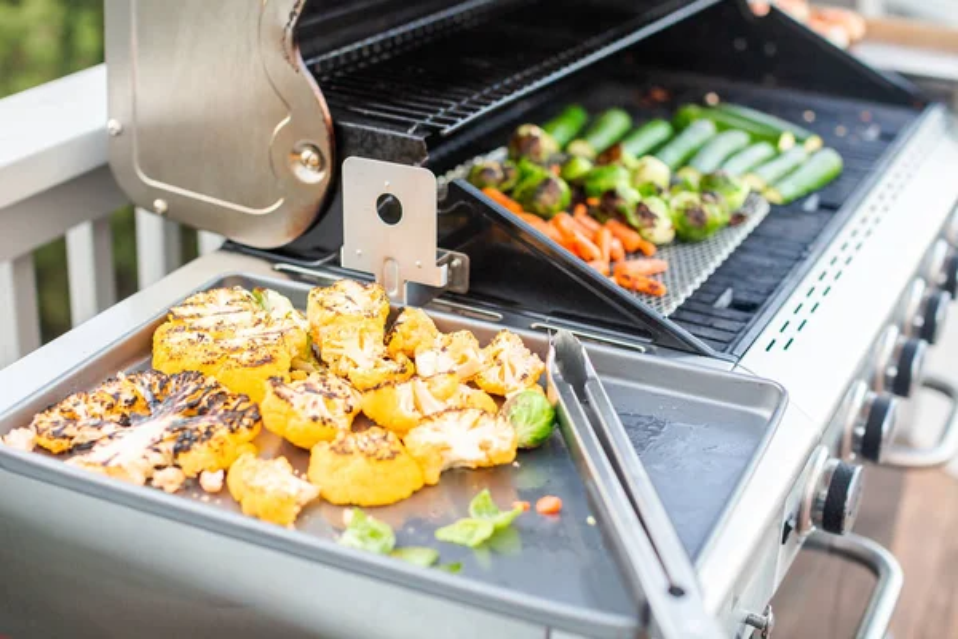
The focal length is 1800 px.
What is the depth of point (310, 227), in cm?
141.5
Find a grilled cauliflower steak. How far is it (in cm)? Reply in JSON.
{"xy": [176, 432], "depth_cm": 116.6}
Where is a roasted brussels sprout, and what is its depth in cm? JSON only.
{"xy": [530, 417], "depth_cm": 118.9}
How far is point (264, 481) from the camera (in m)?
1.12
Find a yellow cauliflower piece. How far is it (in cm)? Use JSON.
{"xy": [232, 337], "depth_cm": 126.7}
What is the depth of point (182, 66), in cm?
139.7
